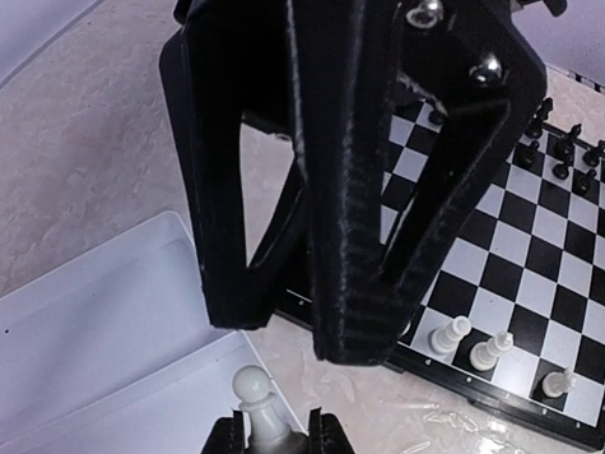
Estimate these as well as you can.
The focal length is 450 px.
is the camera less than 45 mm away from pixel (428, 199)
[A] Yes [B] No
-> [B]
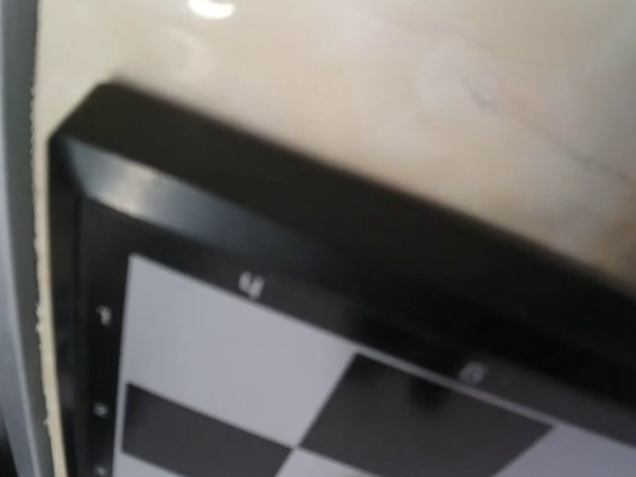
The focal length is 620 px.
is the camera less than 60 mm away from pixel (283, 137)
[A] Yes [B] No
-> [B]
